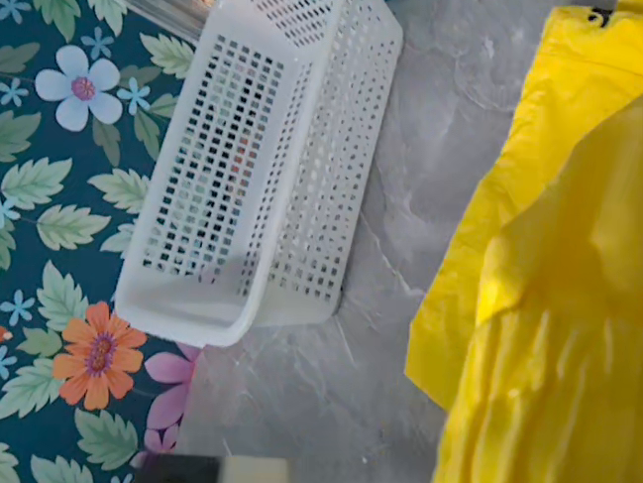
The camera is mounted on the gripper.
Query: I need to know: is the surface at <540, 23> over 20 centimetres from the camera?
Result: yes
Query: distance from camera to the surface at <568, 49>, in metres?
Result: about 0.426 metres
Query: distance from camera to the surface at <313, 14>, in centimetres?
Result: about 69.2 centimetres
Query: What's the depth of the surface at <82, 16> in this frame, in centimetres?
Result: about 80.1 centimetres
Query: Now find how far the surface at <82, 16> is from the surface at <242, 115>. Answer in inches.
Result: about 8.4 inches
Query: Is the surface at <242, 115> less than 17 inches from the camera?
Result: no
